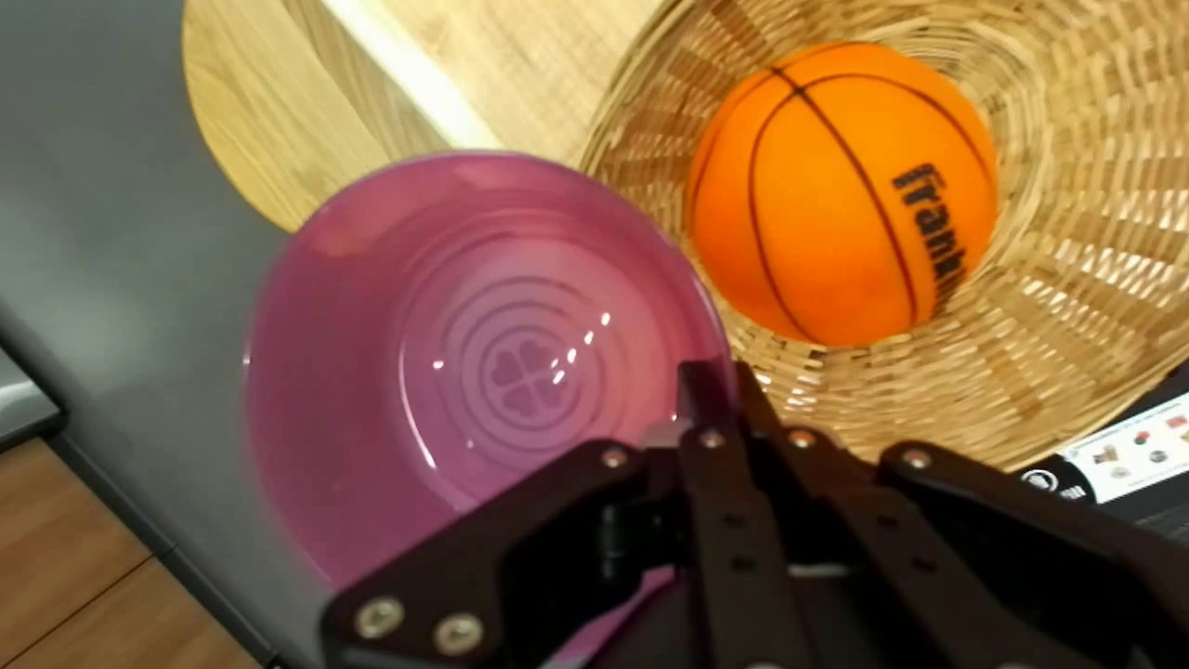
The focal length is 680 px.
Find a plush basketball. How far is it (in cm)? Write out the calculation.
Location: (840, 191)
Endpoints: (775, 331), (911, 58)
Apparent span = √((911 − 775)² + (331 − 58)²) = 305 px
True span ≈ 8.1 cm
Distance from the camera = focal length × true span ÷ apparent span = 680 × 8.1 ÷ 305 = 18.1 cm
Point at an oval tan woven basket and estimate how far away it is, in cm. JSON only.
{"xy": [1059, 335], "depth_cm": 21.8}
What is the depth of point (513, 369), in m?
0.187
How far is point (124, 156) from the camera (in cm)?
170.3
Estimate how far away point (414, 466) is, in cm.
19.4
